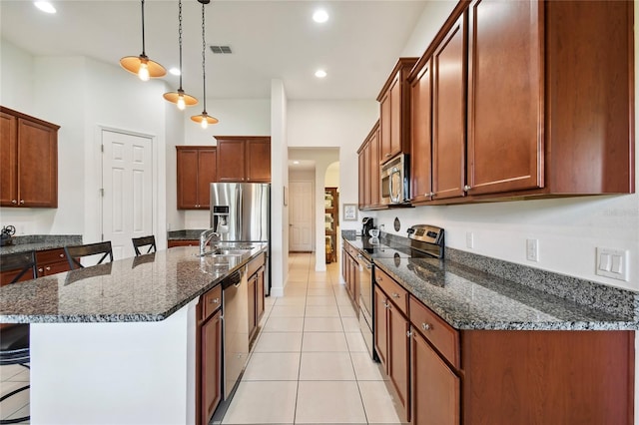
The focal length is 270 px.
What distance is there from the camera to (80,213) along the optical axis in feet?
12.4

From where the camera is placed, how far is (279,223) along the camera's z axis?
4246 millimetres

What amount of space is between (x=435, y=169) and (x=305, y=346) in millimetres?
1991

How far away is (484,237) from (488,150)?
734 millimetres

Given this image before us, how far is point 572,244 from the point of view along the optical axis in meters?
1.16

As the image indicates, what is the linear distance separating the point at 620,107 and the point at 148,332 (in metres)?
2.02

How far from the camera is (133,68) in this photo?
203cm

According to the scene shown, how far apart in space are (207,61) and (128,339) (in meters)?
3.88

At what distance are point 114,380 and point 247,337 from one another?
1157 millimetres

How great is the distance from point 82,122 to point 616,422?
5505mm

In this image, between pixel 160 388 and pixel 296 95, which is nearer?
pixel 160 388

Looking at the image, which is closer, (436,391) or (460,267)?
(436,391)

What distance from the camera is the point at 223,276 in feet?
5.34

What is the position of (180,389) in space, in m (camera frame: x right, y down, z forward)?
(-0.60, 0.77, 1.18)

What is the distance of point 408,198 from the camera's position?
229 centimetres

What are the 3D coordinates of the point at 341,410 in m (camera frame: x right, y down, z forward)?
(0.15, 1.29, 1.78)

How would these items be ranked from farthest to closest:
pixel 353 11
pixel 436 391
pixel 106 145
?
pixel 106 145, pixel 353 11, pixel 436 391

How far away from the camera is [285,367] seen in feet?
7.45

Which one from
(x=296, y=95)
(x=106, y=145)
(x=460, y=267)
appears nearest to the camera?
(x=460, y=267)

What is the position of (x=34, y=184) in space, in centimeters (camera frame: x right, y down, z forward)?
(-361, -36, 347)

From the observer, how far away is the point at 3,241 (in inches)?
127

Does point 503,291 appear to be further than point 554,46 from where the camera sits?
Yes

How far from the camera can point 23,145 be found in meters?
3.31
